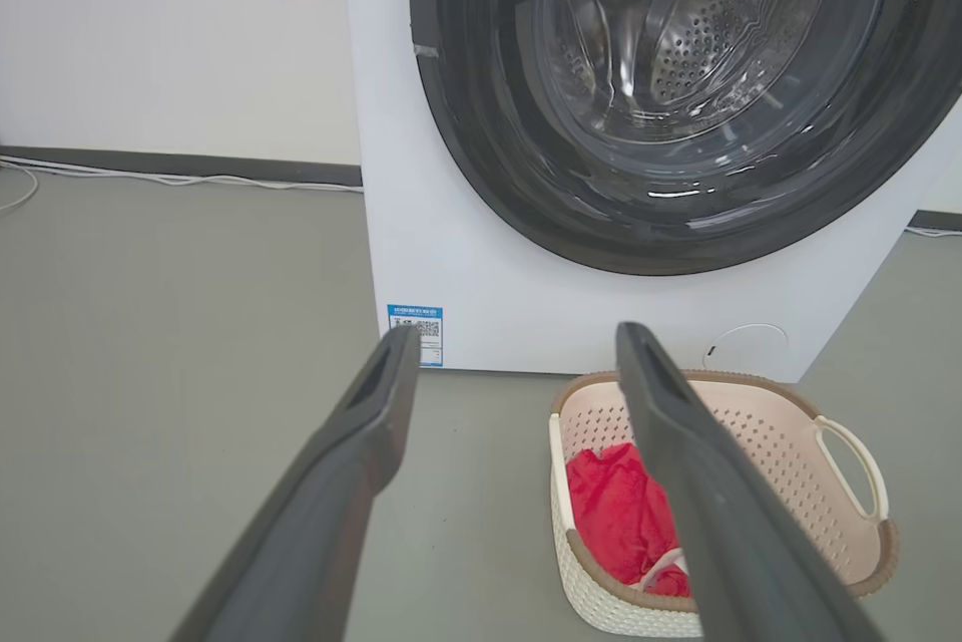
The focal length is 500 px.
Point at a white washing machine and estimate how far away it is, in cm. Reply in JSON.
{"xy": [671, 93], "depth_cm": 50.8}
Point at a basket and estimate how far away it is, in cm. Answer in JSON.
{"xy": [774, 422], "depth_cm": 57.3}
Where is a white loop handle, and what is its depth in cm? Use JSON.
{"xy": [823, 422], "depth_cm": 52.4}
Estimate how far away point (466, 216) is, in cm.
54.3
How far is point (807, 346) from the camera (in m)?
0.696
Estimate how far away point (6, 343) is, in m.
0.698
